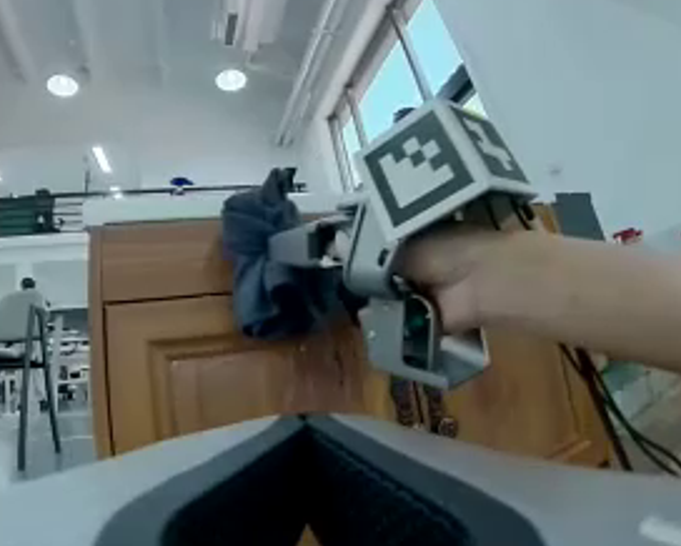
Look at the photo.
**Which is the far one, the spot at (356,58) or the spot at (474,334)?
Options: the spot at (356,58) | the spot at (474,334)**
the spot at (356,58)

**Tell me the distance from the viewpoint to the spot at (219,126).
Options: 3.32 metres | 6.70 metres**
6.70 metres

**At what distance from the camera does the spot at (321,234) appear?
Options: 0.26 metres | 0.53 metres**
0.26 metres

**Taking the spot at (316,359) as the closer one, how much farther is the spot at (168,171)?
Options: 5.95 metres | 11.78 metres | 3.00 metres | 1.52 metres**
5.95 metres

**How far away does the spot at (83,66) sit from the point where this was shot?
Options: 9.32 metres | 5.42 metres**
5.42 metres

**Please estimate how far the spot at (83,66) lies from the spot at (321,234).
Options: 7.96 metres | 3.96 metres**
7.96 metres

